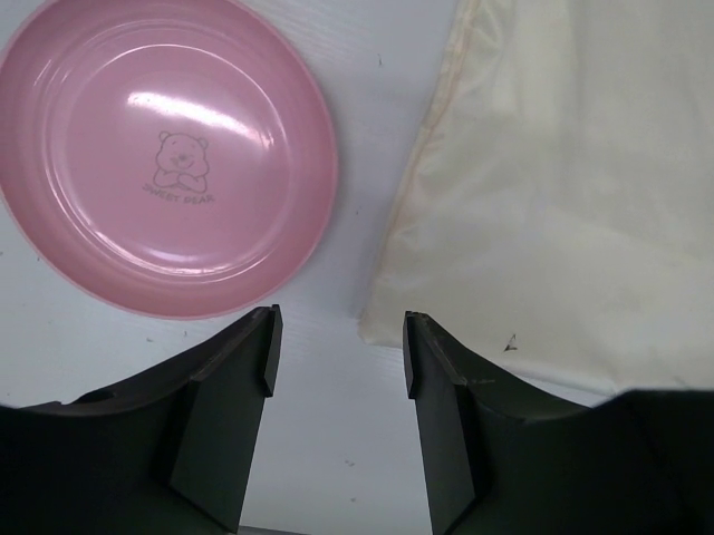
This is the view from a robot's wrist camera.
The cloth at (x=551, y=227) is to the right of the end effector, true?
Yes
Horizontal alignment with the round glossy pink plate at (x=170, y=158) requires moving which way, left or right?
Left
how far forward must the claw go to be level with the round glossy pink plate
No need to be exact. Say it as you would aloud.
Six inches
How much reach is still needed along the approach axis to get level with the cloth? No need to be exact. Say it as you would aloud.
Six inches
